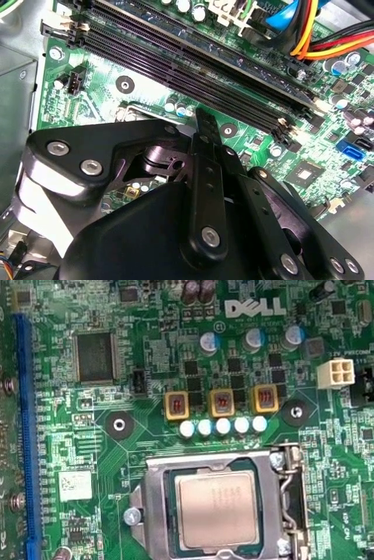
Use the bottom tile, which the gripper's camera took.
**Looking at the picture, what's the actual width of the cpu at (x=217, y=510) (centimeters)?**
Just about 3.2 centimeters.

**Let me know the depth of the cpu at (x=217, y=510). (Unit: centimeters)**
15.7 centimeters from the camera.

